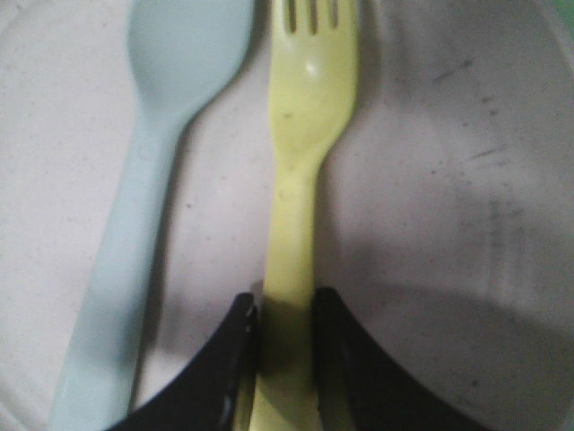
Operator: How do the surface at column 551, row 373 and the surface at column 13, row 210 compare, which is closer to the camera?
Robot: the surface at column 551, row 373
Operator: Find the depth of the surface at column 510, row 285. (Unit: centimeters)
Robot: about 11.4 centimetres
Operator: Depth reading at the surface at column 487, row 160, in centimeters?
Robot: about 11.6 centimetres
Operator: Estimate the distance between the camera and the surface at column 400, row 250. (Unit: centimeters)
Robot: about 12.4 centimetres
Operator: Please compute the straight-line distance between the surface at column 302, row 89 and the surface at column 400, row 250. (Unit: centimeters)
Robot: about 5.2 centimetres
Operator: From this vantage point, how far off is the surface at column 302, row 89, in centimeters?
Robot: about 11.4 centimetres
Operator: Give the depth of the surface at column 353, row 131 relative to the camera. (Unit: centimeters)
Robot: about 12.2 centimetres
